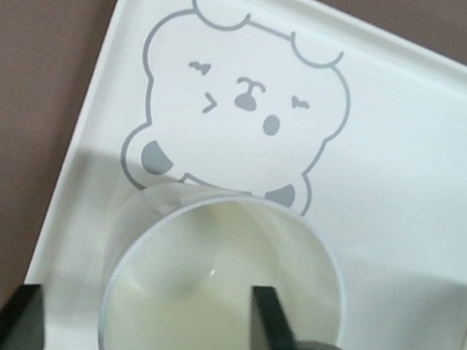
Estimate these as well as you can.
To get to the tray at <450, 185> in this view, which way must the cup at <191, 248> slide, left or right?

right

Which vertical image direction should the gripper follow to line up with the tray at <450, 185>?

up

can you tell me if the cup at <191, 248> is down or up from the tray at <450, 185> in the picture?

down

